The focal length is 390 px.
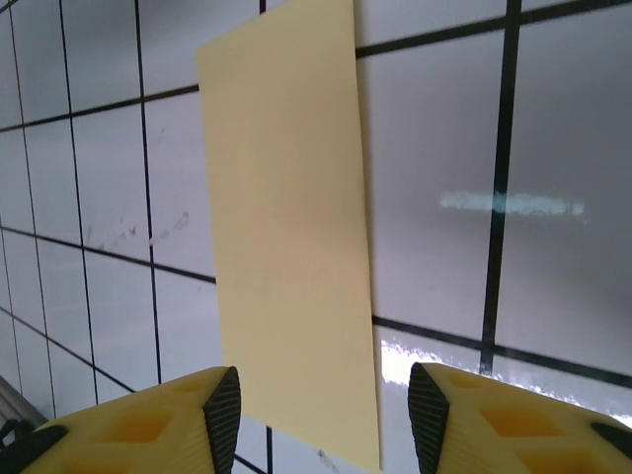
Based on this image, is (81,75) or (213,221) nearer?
(213,221)

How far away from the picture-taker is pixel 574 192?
0.354 feet

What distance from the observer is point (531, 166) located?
0.372 ft

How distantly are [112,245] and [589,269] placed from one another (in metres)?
0.277

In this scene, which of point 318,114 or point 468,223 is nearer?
point 468,223

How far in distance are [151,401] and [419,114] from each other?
0.115 metres

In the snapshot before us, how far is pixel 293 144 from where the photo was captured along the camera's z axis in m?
0.165

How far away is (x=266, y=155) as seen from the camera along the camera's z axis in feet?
0.576

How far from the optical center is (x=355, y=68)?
143 mm

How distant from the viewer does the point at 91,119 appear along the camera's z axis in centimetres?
27.0

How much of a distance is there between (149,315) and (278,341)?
0.116 metres

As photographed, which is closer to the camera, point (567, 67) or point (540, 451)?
point (540, 451)

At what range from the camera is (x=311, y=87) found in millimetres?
156

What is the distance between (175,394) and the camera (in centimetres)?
7.6

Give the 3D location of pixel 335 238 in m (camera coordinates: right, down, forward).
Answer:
(0.008, -0.001, 0.159)

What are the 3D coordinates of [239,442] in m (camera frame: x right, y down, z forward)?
(-0.042, 0.112, 0.215)

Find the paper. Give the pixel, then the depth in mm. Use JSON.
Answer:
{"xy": [287, 227], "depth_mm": 173}

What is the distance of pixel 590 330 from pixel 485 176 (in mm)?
53
